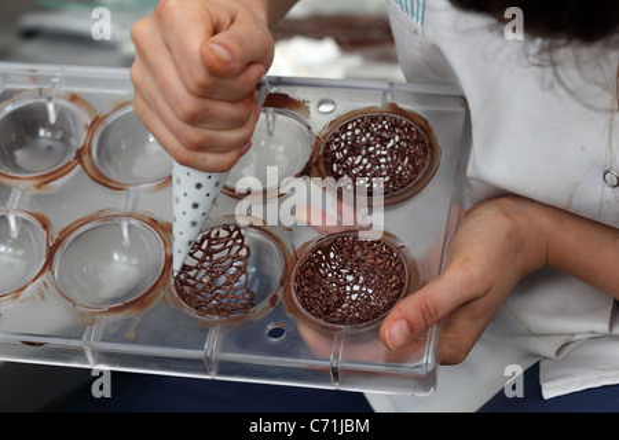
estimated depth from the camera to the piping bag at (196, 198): 703 mm.
